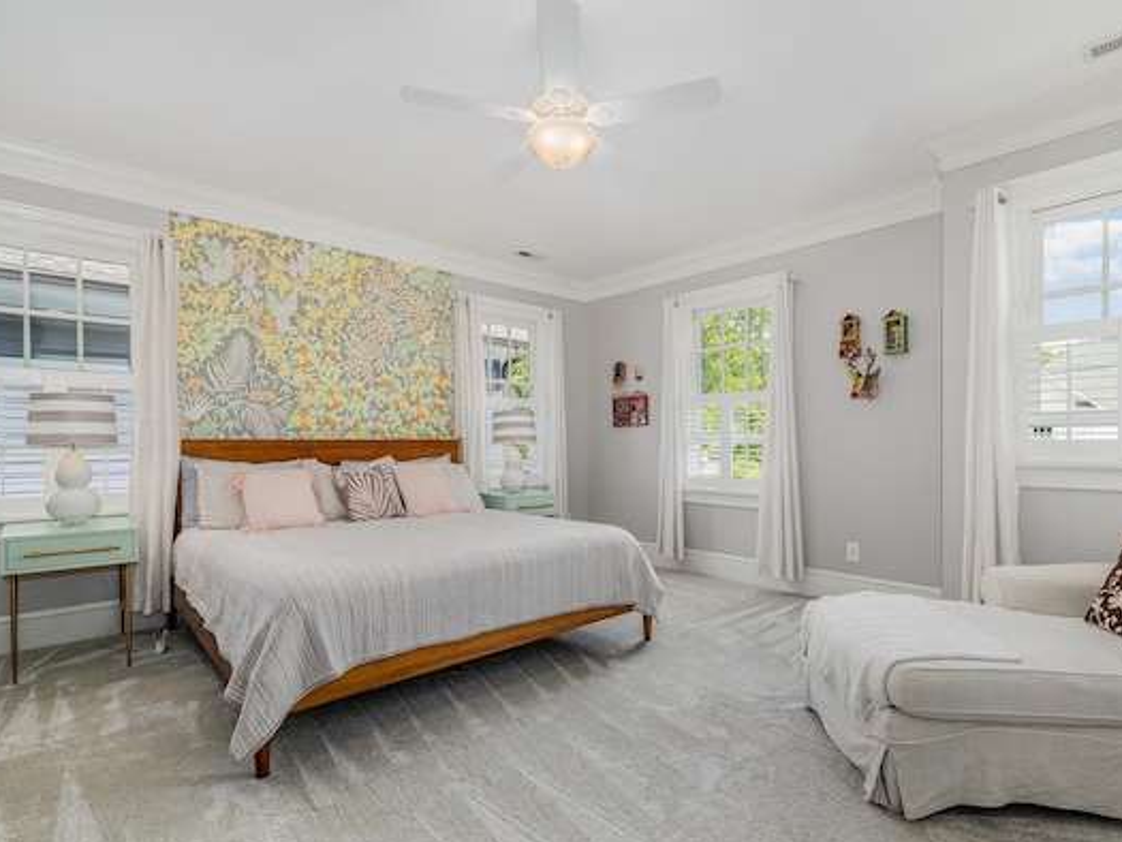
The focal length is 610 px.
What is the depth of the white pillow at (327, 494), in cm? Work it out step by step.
Opposite edges: (314, 459), (336, 521)
Real span ≈ 41.7 cm
Span in the image = √((336 − 314)² + (521 − 459)²) = 66 px
Distance from the camera = focal length × real span ÷ span in the image = 610 × 41.7 ÷ 66 = 385.4 cm
